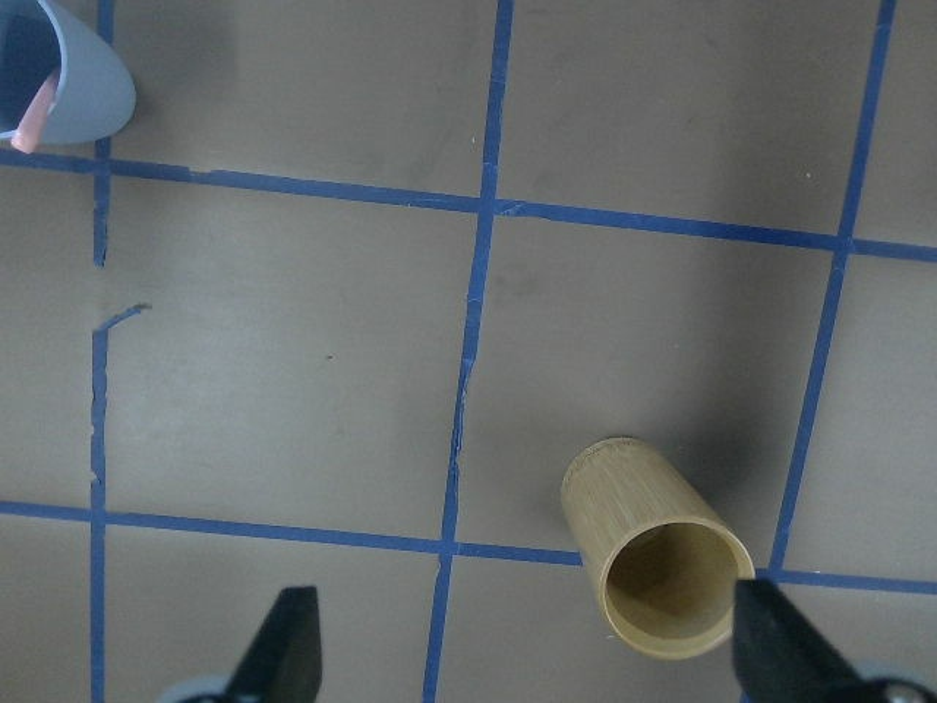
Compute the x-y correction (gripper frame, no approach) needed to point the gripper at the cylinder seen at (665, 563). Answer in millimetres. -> right: 111 millimeters, down: 107 millimeters
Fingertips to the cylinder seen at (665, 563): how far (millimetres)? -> 306 millimeters
